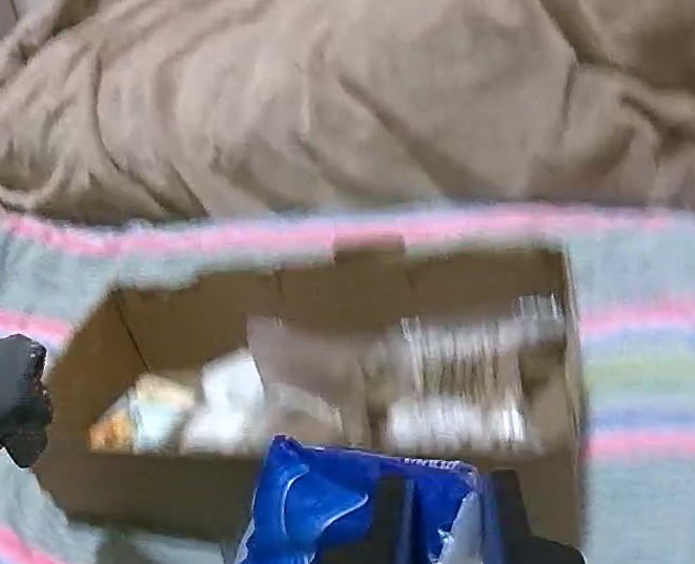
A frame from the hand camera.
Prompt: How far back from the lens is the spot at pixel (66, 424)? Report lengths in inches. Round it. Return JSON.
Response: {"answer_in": 12}

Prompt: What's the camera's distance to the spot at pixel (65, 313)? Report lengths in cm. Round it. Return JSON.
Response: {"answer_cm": 46}

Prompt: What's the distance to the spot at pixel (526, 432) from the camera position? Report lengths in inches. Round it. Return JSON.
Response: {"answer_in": 9}

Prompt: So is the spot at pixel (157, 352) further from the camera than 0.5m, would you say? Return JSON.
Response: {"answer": false}

